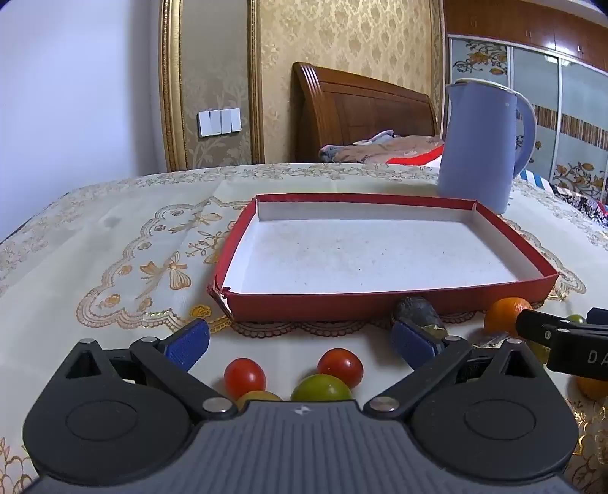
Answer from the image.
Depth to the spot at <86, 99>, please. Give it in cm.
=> 58.9 cm
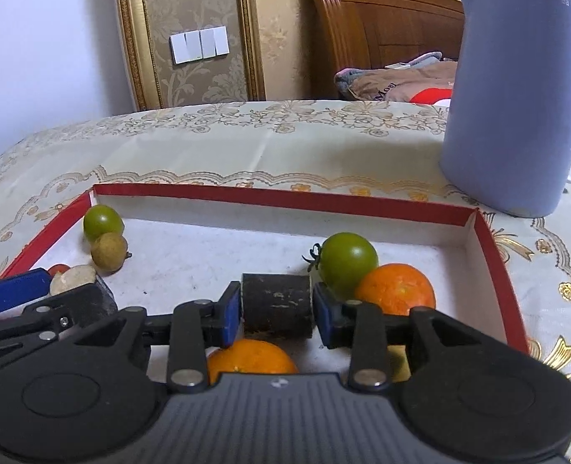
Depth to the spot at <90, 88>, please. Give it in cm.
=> 70.6 cm
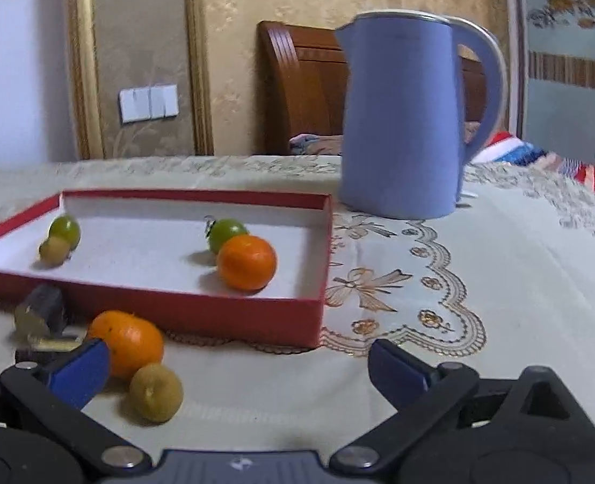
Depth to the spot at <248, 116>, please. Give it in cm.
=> 129.9 cm
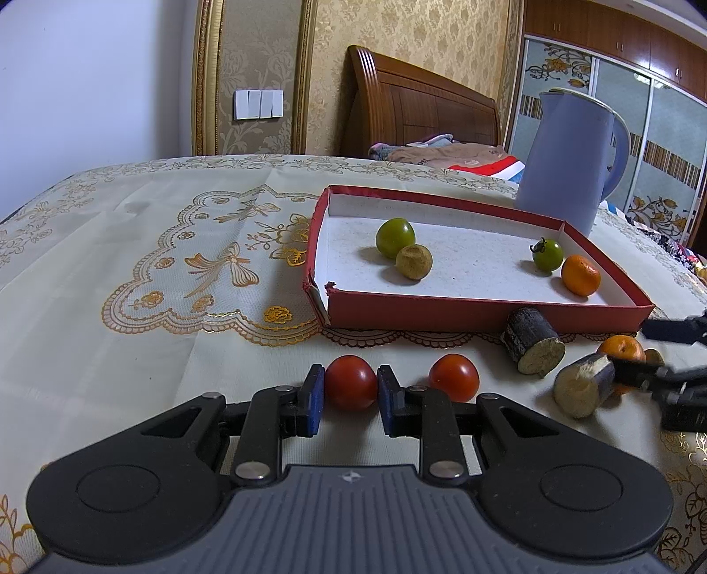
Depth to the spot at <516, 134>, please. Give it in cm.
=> 302.0 cm
